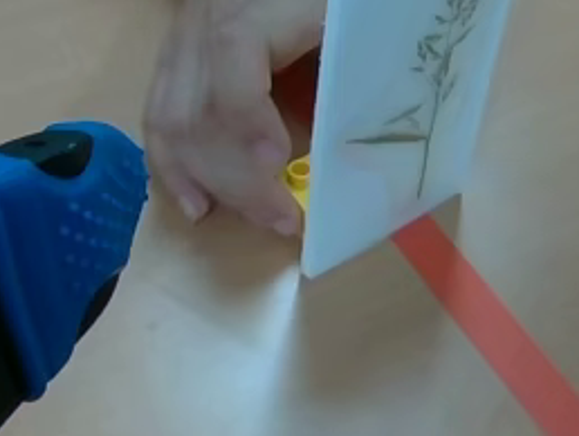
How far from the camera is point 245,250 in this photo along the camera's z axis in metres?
0.34

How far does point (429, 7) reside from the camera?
0.26 m

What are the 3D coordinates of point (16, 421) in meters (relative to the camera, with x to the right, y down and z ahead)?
(-0.083, 0.062, 0.297)

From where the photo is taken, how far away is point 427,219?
0.35m

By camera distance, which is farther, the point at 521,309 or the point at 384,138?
the point at 521,309

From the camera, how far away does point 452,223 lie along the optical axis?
13.68 inches

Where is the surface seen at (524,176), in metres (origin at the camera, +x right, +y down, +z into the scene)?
(0.099, -0.017, 0.363)

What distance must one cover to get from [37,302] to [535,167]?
299mm

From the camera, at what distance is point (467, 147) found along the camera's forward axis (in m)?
0.33

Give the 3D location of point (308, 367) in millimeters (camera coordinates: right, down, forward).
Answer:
(7, 50, 310)

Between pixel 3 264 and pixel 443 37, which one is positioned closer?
pixel 3 264

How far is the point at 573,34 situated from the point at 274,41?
0.17 meters

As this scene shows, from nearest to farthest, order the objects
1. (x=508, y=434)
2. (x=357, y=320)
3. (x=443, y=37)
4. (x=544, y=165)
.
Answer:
(x=443, y=37), (x=508, y=434), (x=357, y=320), (x=544, y=165)

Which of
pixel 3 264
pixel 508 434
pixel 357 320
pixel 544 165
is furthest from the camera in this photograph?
pixel 544 165

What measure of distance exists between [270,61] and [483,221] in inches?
4.13

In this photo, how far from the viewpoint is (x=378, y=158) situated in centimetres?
29.9

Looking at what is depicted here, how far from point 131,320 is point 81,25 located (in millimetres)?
151

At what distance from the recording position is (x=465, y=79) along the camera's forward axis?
0.30 meters

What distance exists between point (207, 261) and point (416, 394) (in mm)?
89

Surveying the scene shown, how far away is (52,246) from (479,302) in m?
0.25

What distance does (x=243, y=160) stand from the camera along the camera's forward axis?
320 mm

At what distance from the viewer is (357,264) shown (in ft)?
1.10
